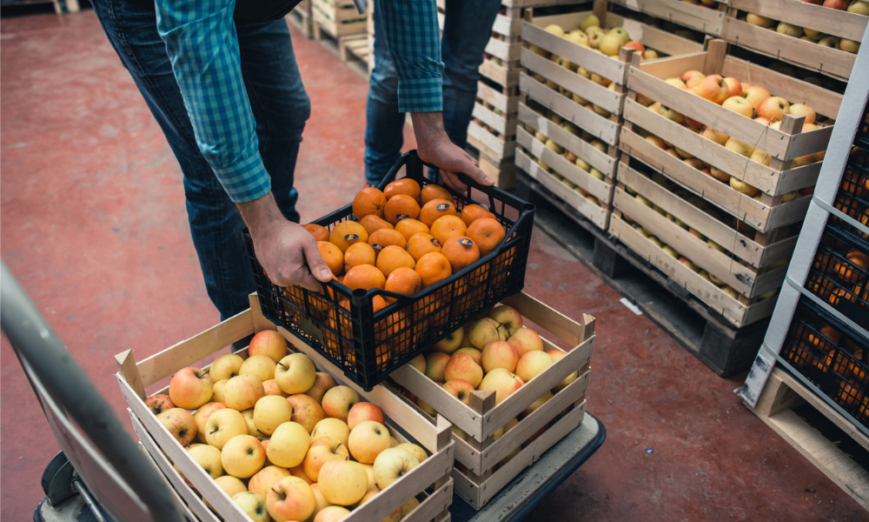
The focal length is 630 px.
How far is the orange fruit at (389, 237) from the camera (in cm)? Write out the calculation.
Opposite edges: (366, 241), (407, 243)
True span ≈ 10.7 cm
Span in pixels = √((407 − 366)² + (243 − 241)²) = 41 px
Depth = focal length × true span / span in pixels = 630 × 10.7 / 41 = 164.4 cm
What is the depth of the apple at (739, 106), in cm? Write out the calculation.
Opposite edges: (723, 101), (753, 113)
True span ≈ 11.9 cm
Span in pixels = √((753 − 723)² + (113 − 101)²) = 32 px
Depth = focal length × true span / span in pixels = 630 × 11.9 / 32 = 234.3 cm
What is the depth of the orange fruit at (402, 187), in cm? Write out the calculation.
Opposite edges: (384, 189), (420, 189)
True span ≈ 10.9 cm
Span in pixels = 420 − 384 = 36 px
Depth = focal length × true span / span in pixels = 630 × 10.9 / 36 = 190.8 cm
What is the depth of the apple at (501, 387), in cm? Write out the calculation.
Opposite edges: (518, 376), (495, 403)
True span ≈ 8.9 cm
Span in pixels = √((518 − 495)² + (403 − 376)²) = 35 px
Depth = focal length × true span / span in pixels = 630 × 8.9 / 35 = 160.2 cm
